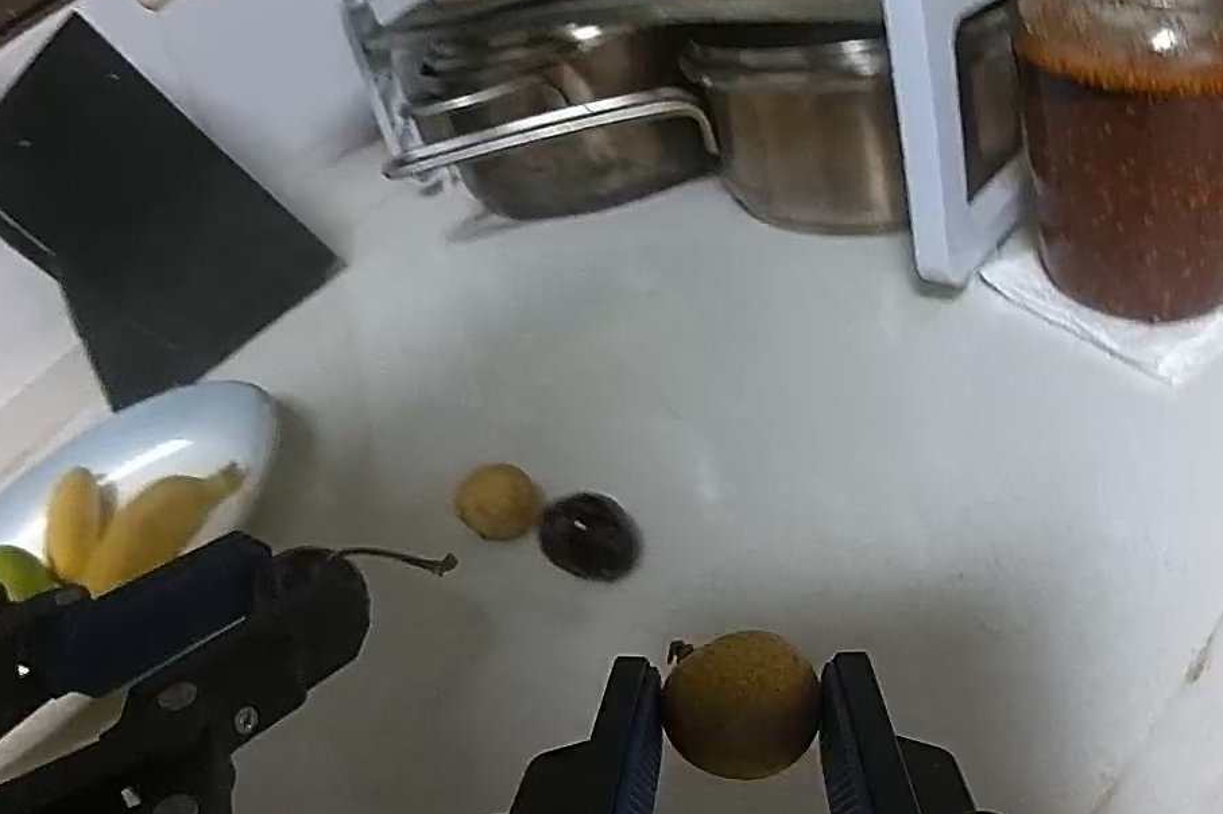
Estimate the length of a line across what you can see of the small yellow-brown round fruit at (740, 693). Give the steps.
True span ≈ 2.1 cm
Edge pixels: (740, 631), (740, 779)
Span in the image = 779 − 631 = 148 px
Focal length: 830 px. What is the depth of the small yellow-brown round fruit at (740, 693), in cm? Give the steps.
Depth = focal length × true span ÷ span in the image = 830 × 2.1 ÷ 148 = 11.8 cm
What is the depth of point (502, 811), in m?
0.198
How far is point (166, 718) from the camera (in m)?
0.101
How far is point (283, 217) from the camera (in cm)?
42.7
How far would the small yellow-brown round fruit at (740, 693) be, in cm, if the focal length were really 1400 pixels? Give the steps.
Depth = focal length × true span ÷ span in the image = 1400 × 2.1 ÷ 148 = 19.9 cm
